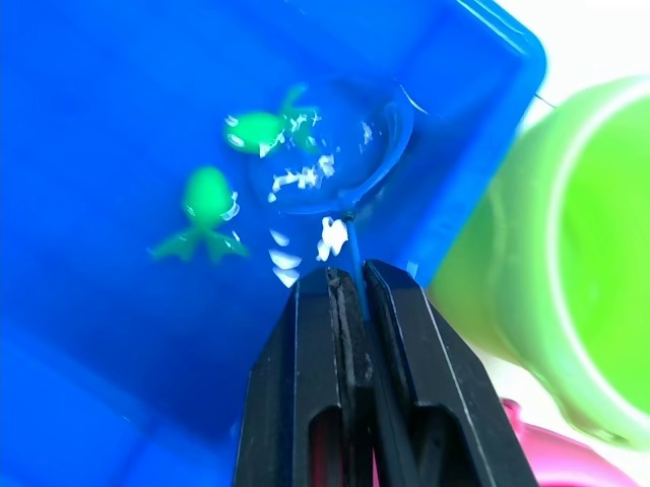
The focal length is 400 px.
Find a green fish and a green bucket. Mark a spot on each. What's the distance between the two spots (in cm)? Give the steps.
Green fish: at (258, 132), depth ≈ 16.4 cm
Green bucket: at (549, 298), depth ≈ 9.9 cm
Difference across the image ≈ 10.3 cm
Depth difference = 16.4 - 9.9 = 6.5 cm
Total distance = √(difference across the image² + depth difference²) = √(10.3² + 6.5²) = 12.2 cm
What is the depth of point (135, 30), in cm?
17.1
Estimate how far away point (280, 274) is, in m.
0.163
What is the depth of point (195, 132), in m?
0.167
